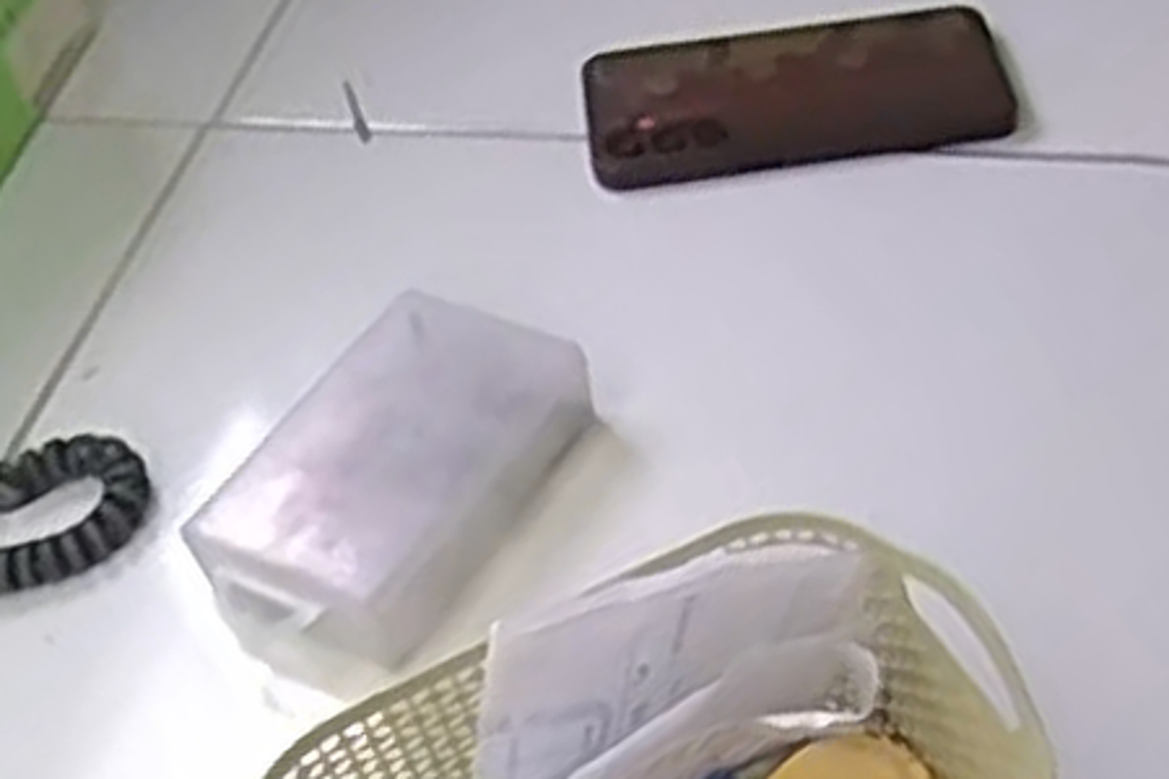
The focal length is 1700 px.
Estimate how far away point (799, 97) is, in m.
0.663
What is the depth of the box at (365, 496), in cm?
52.5
